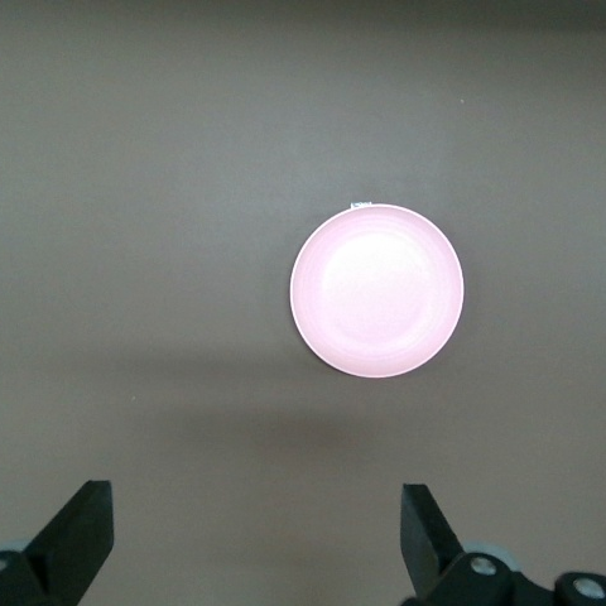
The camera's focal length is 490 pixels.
<question>The pink plate seen at x=376, y=278 — how wide is it in reality?
A. 19.6 centimeters B. 11.2 centimeters</question>
<answer>A</answer>
<question>I'd like the distance from the camera to the pink plate seen at x=376, y=278.
A. 57.3 centimeters B. 39.4 centimeters</question>
<answer>A</answer>
